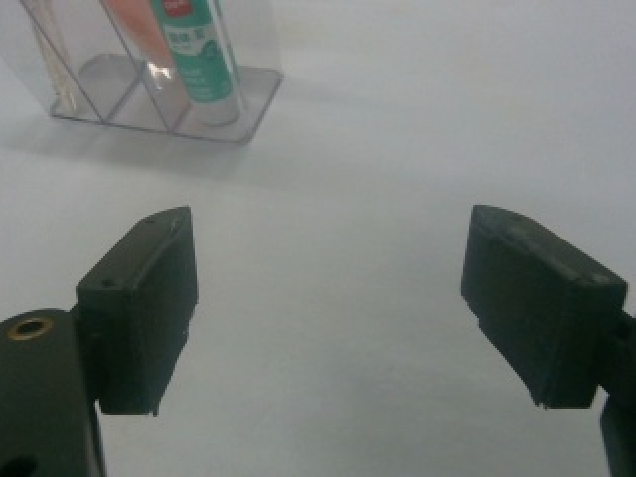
glue stick position in the image ... x=199, y=52
pixel of the organiser ... x=251, y=94
point x=211, y=390 depth (from camera) ... 0.149 metres
